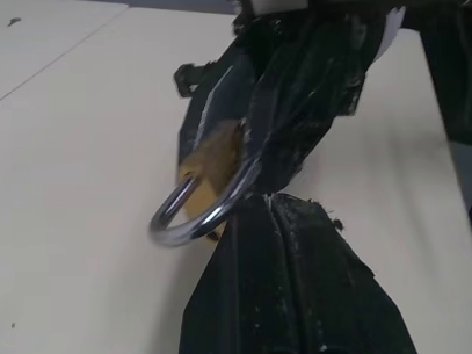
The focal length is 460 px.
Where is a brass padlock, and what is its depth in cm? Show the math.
Position in the image: (212, 163)
Opposite edges: (194, 151), (227, 183)
Size in the image = √((227 - 194)² + (183 - 151)²) = 46 px
Real size ≈ 1.1 cm
Depth = focal length × real size / size in the image = 460 × 1.1 / 46 = 11.0 cm
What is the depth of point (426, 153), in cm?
33.3
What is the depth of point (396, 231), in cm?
27.1
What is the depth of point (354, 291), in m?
0.066
